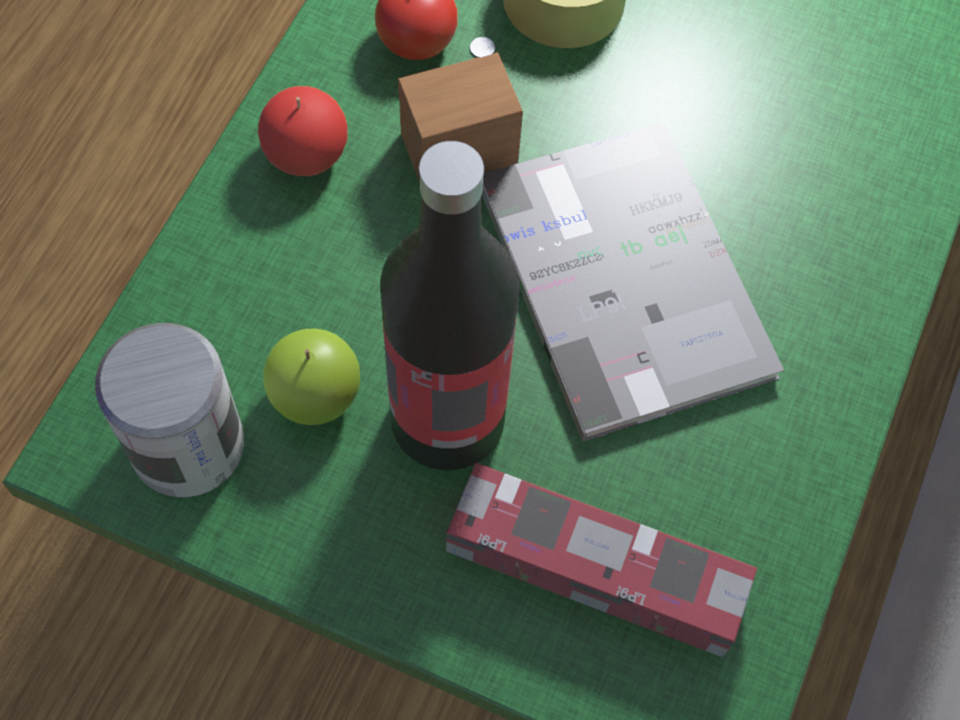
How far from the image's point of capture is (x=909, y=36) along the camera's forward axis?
3.514ft

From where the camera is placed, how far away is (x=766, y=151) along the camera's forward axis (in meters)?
1.023

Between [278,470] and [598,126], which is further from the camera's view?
[598,126]

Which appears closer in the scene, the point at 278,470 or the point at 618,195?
the point at 278,470

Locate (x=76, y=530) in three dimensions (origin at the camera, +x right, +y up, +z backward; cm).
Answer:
(-43.9, -18.6, -151.7)

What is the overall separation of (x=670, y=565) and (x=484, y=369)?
177 mm

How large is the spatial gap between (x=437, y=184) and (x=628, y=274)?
334mm

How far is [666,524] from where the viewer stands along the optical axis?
898mm

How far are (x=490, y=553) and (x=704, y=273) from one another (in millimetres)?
255

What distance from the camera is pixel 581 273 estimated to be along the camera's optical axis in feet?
3.145

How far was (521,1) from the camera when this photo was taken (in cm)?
103.3

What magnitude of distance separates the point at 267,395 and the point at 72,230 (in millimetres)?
874

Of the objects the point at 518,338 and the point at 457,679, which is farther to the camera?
the point at 518,338

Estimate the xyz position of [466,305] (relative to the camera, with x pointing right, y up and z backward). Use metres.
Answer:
(-0.007, 0.028, -0.725)

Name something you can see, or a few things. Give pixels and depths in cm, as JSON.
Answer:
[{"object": "block", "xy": [462, 111], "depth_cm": 95.1}, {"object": "bottle", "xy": [449, 319], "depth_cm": 72.9}]

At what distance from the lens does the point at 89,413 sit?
3.020 feet

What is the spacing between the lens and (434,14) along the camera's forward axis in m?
1.005

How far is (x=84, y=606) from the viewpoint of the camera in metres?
1.482
